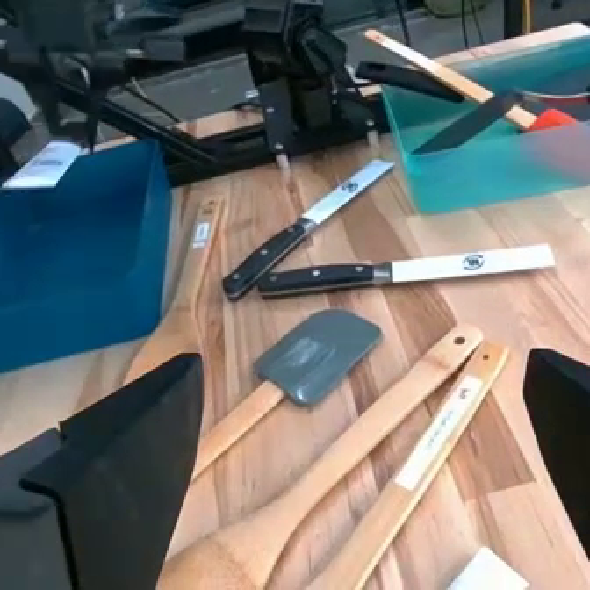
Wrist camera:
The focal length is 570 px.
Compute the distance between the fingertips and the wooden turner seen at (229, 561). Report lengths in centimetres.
about 25.0 cm

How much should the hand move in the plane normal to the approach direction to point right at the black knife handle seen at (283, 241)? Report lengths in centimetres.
left by 4.5 cm and down by 10.1 cm

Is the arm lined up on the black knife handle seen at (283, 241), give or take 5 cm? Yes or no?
no

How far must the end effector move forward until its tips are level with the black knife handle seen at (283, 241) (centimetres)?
about 40.4 cm

